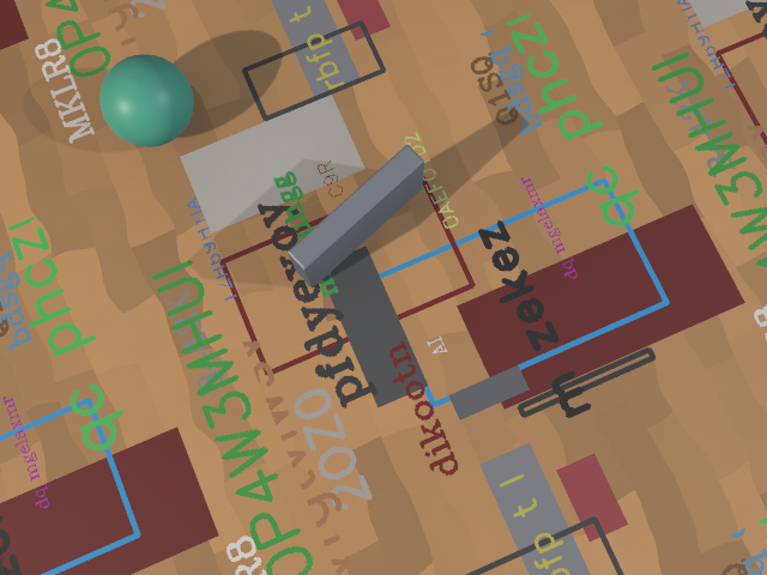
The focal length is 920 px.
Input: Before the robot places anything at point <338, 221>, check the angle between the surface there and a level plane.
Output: 0 deg
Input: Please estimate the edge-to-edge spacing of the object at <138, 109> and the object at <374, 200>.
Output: 3.1 in
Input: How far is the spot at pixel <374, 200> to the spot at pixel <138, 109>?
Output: 4.2 in
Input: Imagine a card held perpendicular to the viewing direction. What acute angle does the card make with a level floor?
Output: 12 deg
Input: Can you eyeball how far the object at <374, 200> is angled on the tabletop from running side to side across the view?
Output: 43 deg
